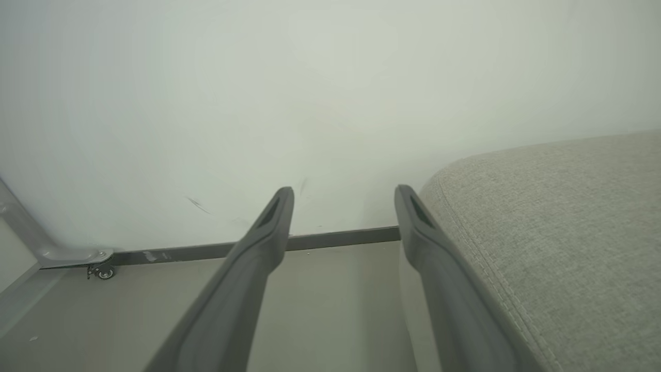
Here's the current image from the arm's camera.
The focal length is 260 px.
### checking depth order, pixel column 126, row 344 or pixel column 565, row 72 nearer the camera?
pixel column 565, row 72

### checking depth order, pixel column 63, row 40 or pixel column 580, row 312 nearer the camera?
pixel column 580, row 312

### checking depth order, pixel column 80, row 128 or pixel column 237, row 37 nearer the camera?
pixel column 237, row 37

### Guess how far pixel column 97, row 75 is from the lens.
47.7 cm

### Let me check the distance from pixel column 126, row 344 to pixel column 565, row 72.
104.5 cm

